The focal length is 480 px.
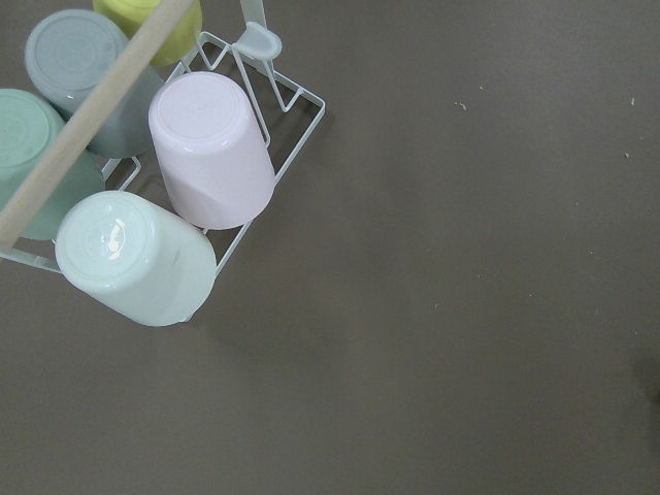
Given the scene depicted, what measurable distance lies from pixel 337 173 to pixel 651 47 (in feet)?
1.097

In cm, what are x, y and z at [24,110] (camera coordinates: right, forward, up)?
(-16.7, 26.0, 7.6)

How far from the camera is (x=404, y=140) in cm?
43.5

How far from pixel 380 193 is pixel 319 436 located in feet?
0.698

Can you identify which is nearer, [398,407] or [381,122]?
[398,407]

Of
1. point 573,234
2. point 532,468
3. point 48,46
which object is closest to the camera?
point 48,46

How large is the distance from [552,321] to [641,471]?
14.3cm

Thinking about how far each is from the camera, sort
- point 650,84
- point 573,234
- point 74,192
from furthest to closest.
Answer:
point 650,84 > point 573,234 > point 74,192

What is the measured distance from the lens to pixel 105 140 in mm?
315

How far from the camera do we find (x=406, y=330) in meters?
0.409

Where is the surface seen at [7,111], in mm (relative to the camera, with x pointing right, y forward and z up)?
(-175, 258, 75)

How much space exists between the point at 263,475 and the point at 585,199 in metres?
0.368

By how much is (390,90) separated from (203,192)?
0.232 metres

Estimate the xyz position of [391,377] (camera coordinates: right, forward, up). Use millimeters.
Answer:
(51, 402, -107)

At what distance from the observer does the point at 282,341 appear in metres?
0.402

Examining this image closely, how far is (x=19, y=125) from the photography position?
25.8cm

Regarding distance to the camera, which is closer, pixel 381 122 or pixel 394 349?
pixel 394 349

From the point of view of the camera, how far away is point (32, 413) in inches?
15.07

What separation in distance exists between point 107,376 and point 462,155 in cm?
35.9

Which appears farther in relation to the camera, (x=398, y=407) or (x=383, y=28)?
(x=383, y=28)

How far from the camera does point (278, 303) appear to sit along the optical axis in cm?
40.7

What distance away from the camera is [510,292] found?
419mm

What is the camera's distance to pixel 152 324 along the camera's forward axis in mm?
316
